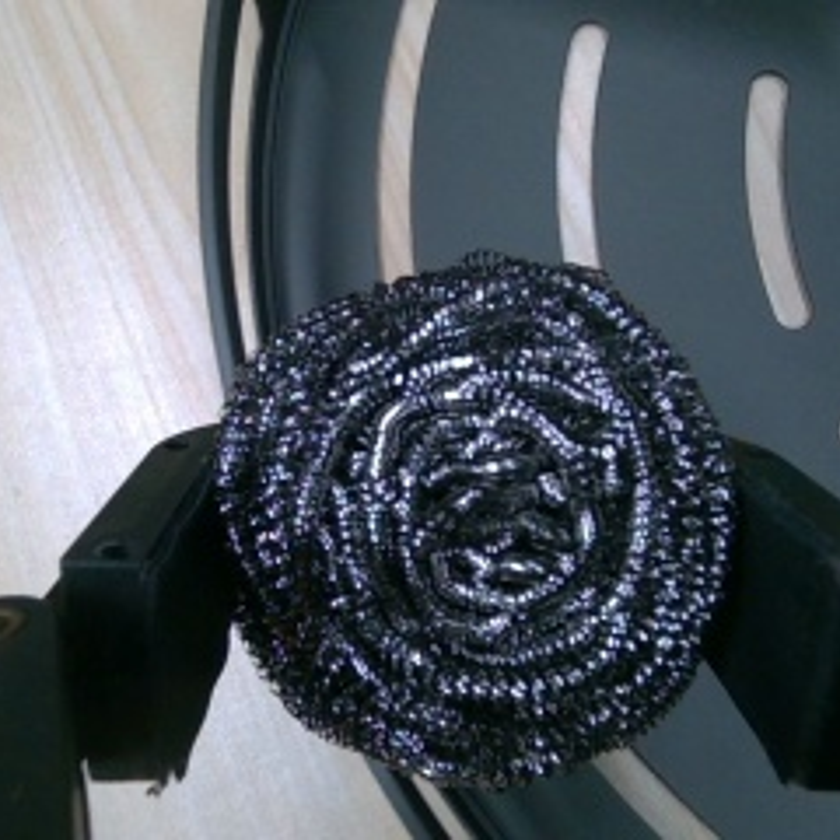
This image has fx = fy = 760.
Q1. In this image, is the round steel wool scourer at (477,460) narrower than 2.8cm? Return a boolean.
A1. False

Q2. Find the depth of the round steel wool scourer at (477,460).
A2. Approximately 0.064m.

